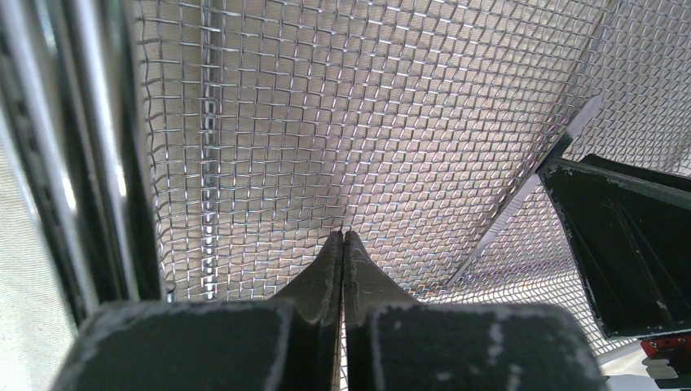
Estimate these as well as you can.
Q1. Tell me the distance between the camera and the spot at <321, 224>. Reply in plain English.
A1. The z-distance from the camera to the spot at <321, 224> is 15.0 cm.

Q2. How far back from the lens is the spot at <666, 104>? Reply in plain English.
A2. Measured from the camera, the spot at <666, 104> is 20.2 cm away.

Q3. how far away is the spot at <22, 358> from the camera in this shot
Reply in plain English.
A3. The spot at <22, 358> is at a depth of 12.9 cm.

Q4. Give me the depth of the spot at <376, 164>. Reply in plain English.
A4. Seen from the camera, the spot at <376, 164> lies at a depth of 14.3 cm.

